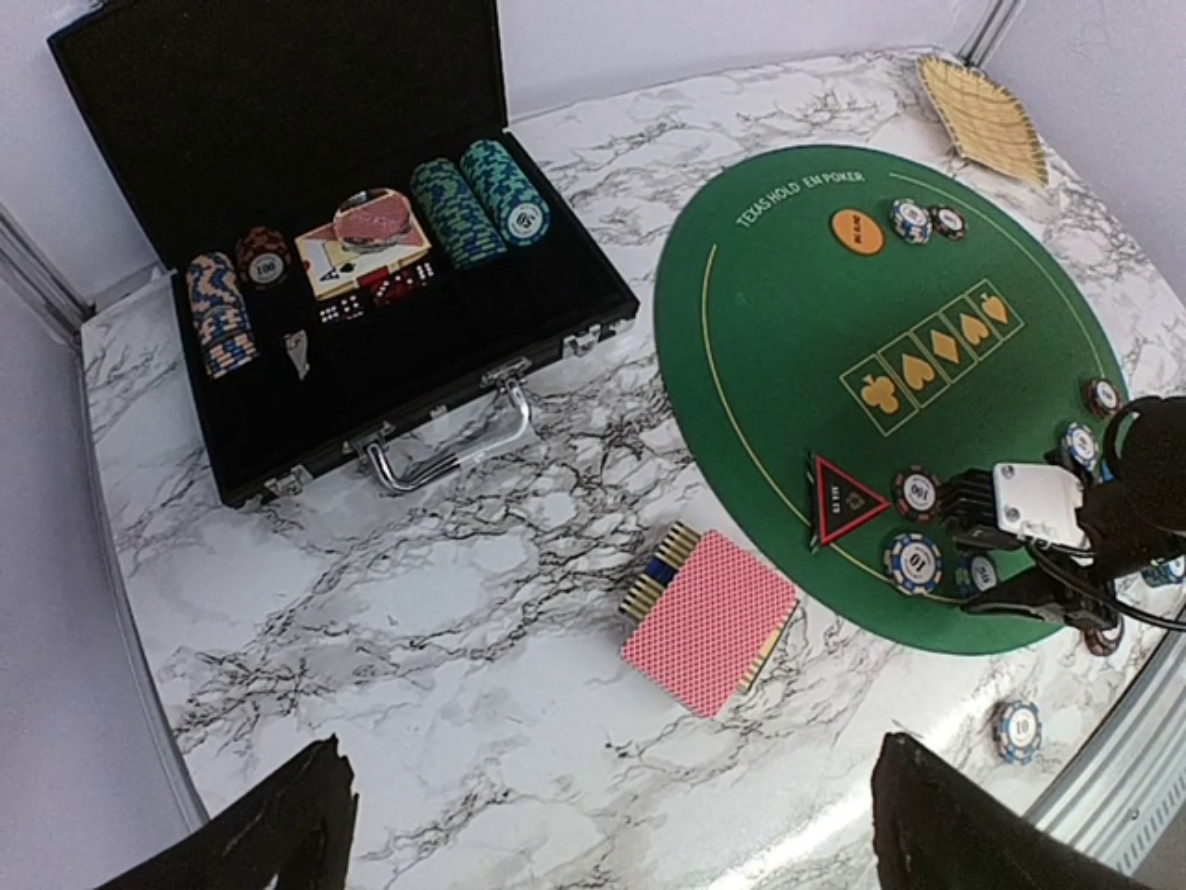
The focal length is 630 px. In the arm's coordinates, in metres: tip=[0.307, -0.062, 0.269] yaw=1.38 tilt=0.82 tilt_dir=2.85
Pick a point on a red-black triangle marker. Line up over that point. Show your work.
Red-black triangle marker: pixel (845, 505)
Spot straight below the gripper: (565, 724)
Offset right in the picture ≈ 0.182 m
Offset up in the picture ≈ 0.130 m
Picture right, in the arm's axes = (cos(yaw), sin(yaw)) = (cos(1.38), sin(1.38)) = (0.190, 0.982)
Picture up, in the arm's axes = (-sin(yaw), cos(yaw)) = (-0.982, 0.190)
Move = offset right × picture right + offset up × picture up = 0.182 × (0.190, 0.982) + 0.130 × (-0.982, 0.190) = (-0.093, 0.203) m
Target = tip + move = (0.307, -0.062) + (-0.093, 0.203) = (0.214, 0.141) m
Distance to move = √((-0.093)² + 0.203²) = 0.223 m
Lined up before moving (within 0.02 m)? 0.223 ≥ 0.02, so no
